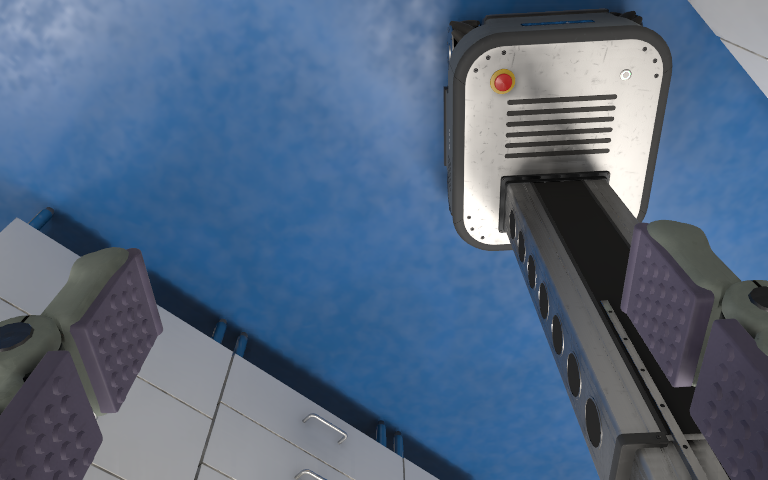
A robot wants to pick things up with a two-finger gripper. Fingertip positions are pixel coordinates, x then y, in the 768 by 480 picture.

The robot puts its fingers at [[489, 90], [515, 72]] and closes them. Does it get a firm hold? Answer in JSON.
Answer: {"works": true}

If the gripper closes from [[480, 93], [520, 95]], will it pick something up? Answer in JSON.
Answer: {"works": false, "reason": "slips"}

